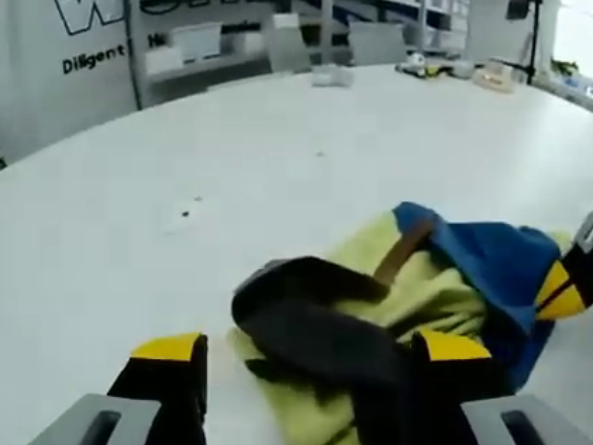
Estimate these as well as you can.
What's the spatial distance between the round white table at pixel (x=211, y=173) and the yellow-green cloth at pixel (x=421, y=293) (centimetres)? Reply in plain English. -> The Euclidean distance from the round white table at pixel (x=211, y=173) to the yellow-green cloth at pixel (x=421, y=293) measures 33.4 centimetres.
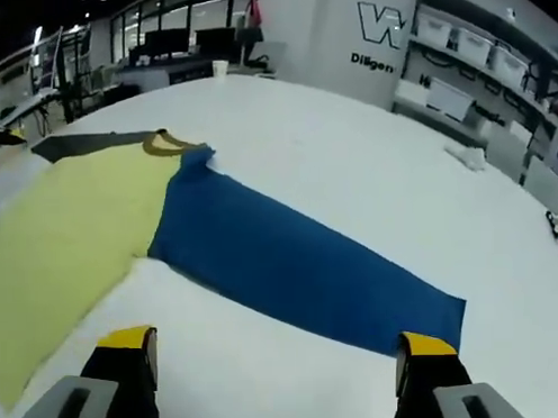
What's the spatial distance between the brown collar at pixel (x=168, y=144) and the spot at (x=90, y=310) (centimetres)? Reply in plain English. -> The Euclidean distance from the brown collar at pixel (x=168, y=144) to the spot at (x=90, y=310) measures 30.0 centimetres.
